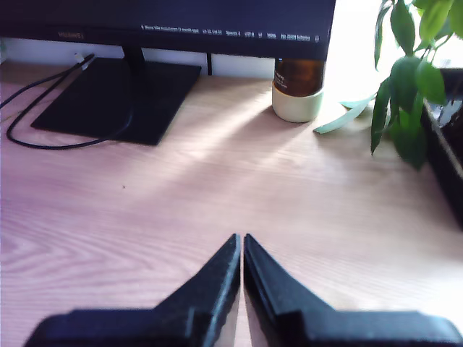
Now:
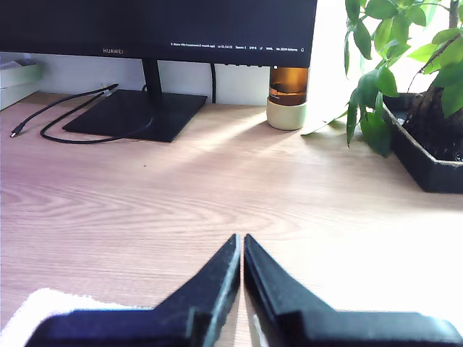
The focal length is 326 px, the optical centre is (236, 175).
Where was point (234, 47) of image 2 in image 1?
[226, 31]
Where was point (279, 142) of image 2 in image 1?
[286, 144]
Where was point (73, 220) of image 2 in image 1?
[40, 279]
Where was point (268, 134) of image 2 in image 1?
[274, 130]
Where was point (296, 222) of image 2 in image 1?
hidden
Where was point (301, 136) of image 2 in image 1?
[313, 133]
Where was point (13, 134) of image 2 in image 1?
out of view
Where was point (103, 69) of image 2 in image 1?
hidden
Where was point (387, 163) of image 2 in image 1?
[419, 180]
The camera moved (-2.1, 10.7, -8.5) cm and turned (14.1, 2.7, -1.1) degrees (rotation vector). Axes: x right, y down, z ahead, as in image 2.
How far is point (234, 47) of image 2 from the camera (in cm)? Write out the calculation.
In image 1: (226, 31)
Lens distortion: small
Corrected for the turn = (226, 31) rotated by (-14.1, -2.7, 1.1) degrees = (214, 119)
Disparity in y = 119 - 47 = 72 px
Pixels from centre = 119 - 175 = -56 px
Depth = (focal length * move down - pixels from centre * move ahead) / disparity = (326 * 10.7 - (-56) * (-8.5)) / 72 = (3488.2 - 476) / 72 = 3012.2 / 72 = 41.8 cm
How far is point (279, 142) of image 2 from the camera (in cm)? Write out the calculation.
In image 1: (286, 144)
Lens distortion: small
Corrected for the turn = (286, 144) rotated by (-14.1, -2.7, 1.1) degrees = (270, 225)
Disparity in y = 225 - 142 = 83 px
Pixels from centre = 225 - 175 = 50 px
Depth = (focal length * move down - pixels from centre * move ahead) / disparity = (326 * 10.7 - 50 * (-8.5)) / 83 = (3488.2 - (-425)) / 83 = 3913.2 / 83 = 47.1 cm
